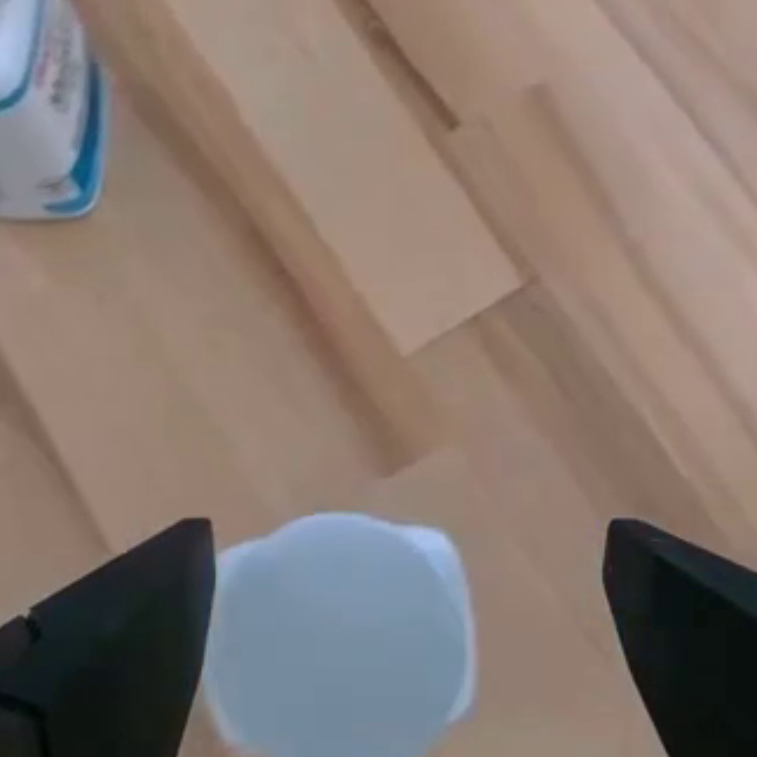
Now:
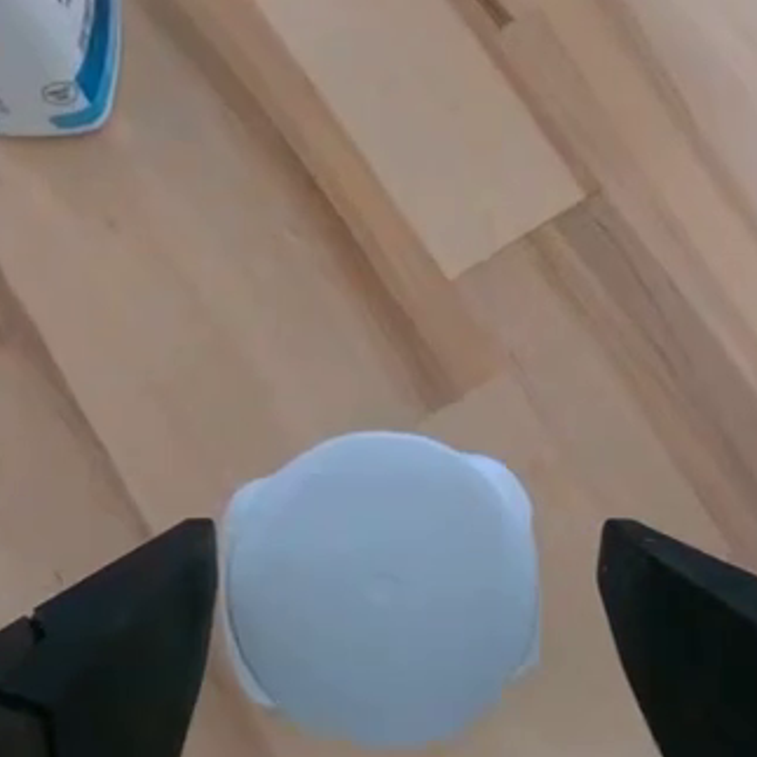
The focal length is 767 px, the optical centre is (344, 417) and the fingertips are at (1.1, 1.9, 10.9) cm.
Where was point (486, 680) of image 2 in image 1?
[421, 727]
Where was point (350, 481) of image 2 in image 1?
[312, 559]
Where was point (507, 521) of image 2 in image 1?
[442, 594]
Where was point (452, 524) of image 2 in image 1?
[396, 597]
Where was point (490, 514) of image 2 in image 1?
[428, 588]
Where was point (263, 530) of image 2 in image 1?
[240, 588]
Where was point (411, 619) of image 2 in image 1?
[360, 676]
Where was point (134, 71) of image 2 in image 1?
[121, 164]
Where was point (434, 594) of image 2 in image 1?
[380, 655]
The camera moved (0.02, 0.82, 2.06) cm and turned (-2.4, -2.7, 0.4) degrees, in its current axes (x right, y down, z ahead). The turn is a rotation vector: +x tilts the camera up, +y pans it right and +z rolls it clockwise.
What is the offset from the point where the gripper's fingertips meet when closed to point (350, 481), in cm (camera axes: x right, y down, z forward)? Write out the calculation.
Same point in image 1: (312, 559)
Lens distortion: small
With the camera's turn undone = (312, 559) rotated by (2.4, 2.7, -0.4) degrees = (349, 526)
Shift in y = 526 - 481 = 45 px
Pixels from centre = 526 - 417 = 109 px
Depth = (focal length * move down - pixels from centre * move ahead) / shift = (767 * 0.82 - 109 * 2.06) / 45 = (628.94 - 224.54) / 45 = 404.4 / 45 = 9.0 cm
Right of the camera = (x - centre x) * depth / focal length = (350 - 344) * 9.0 / 767 = 0.1 cm
Down from the camera = (y - centre y) * depth / focal length = (481 - 417) * 9.0 / 767 = 0.8 cm
Offset = (right, down, depth) - fingertips = (0.1, 0.8, 9.0) - (1.1, 1.9, 10.9) = (-1.0, -1.1, -1.9) cm
Is that point where the fingertips would close? maybe
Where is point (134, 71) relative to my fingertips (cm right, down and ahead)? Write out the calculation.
Same point in image 1: (121, 164)
Lens distortion: small
With the camera's turn undone = (121, 164) rotated by (2.4, 2.7, -0.4) degrees = (155, 133)
Shift in y = 133 - 71 = 62 px
Pixels from centre = 133 - 417 = -284 px
Depth = (focal length * move down - pixels from centre * move ahead) / shift = (767 * 0.82 - (-284) * 2.06) / 62 = (628.94 - (-585.04)) / 62 = 1213.98 / 62 = 19.6 cm
Right of the camera = (x - centre x) * depth / focal length = (134 - 344) * 19.6 / 767 = -5.4 cm
Down from the camera = (y - centre y) * depth / focal length = (71 - 417) * 19.6 / 767 = -8.8 cm
Offset = (right, down, depth) - fingertips = (-5.4, -8.8, 19.6) - (1.1, 1.9, 10.9) = (-6.5, -10.7, 8.7) cm
Is that point where the fingertips would close? no
